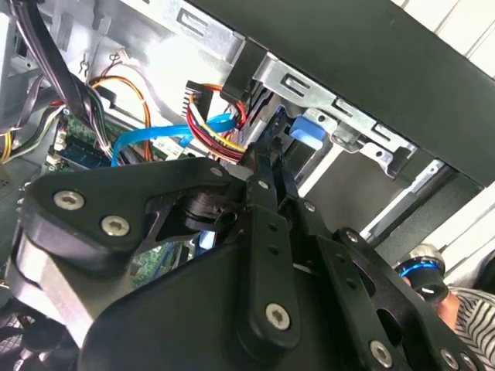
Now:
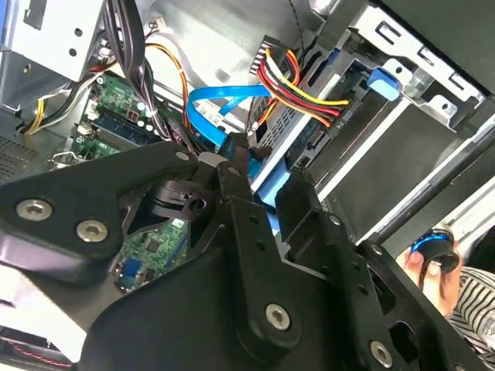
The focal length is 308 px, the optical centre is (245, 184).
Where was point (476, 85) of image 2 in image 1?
[402, 136]
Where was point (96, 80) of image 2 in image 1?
[62, 112]
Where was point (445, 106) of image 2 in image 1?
[379, 153]
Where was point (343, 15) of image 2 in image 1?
[244, 69]
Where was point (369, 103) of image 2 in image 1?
[297, 151]
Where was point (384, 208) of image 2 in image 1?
hidden
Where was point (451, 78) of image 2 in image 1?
[374, 129]
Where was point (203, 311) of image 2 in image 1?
on the gripper
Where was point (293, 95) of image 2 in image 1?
[214, 141]
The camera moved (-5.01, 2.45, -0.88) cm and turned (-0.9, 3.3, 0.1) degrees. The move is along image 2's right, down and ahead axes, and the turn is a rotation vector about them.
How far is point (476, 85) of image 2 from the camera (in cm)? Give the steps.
In image 1: (402, 136)
Lens distortion: small
With the camera's turn undone = (402, 136) rotated by (0.9, -3.3, -0.1) degrees = (381, 132)
Parallax in x = 381 - 476 = -95 px
Pixels from centre = 381 - 245 = 136 px
Depth = (focal length × move right - pixels from centre × move ahead) / parallax = (308 × (-5.01) - 136 × (-0.88)) / (-95) = (-1543.08 - (-119.68)) / (-95) = -1423.4 / (-95) = 15.0 cm
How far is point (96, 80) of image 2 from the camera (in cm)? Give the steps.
In image 1: (62, 112)
Lens distortion: small
With the camera's turn undone = (62, 112) rotated by (0.9, -3.3, -0.1) degrees = (36, 104)
Parallax in x = 36 - 96 = -60 px
Pixels from centre = 36 - 245 = -209 px
Depth = (focal length × move right - pixels from centre × move ahead) / parallax = (308 × (-5.01) - (-209) × (-0.88)) / (-60) = (-1543.08 - 183.92) / (-60) = -1727 / (-60) = 28.8 cm
